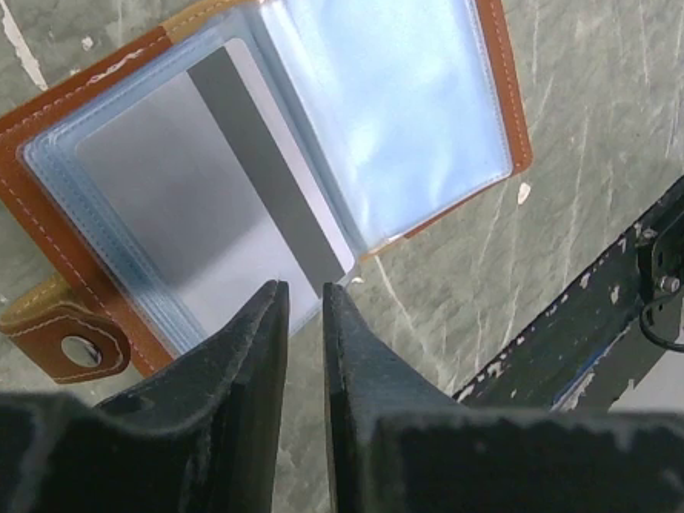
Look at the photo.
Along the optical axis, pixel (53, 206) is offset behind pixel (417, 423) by 111 millimeters.
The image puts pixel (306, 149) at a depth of 183 millimeters.
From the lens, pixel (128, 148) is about 149 millimeters away.
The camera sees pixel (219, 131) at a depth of 162 millimeters.
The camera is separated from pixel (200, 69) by 155 millimeters.
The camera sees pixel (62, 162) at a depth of 141 millimeters.
